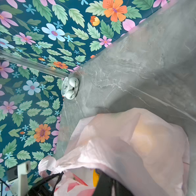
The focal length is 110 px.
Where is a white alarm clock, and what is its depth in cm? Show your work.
Pixel: (69, 88)
Edge pixels: (68, 99), (71, 77)
Apparent size = √((71 − 68)² + (99 − 77)²) = 22 px
True size ≈ 10.7 cm
Distance from the camera = focal length × true size ÷ apparent size = 110 × 10.7 ÷ 22 = 53.5 cm
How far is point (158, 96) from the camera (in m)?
0.256
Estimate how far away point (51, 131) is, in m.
0.728
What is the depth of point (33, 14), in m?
0.381
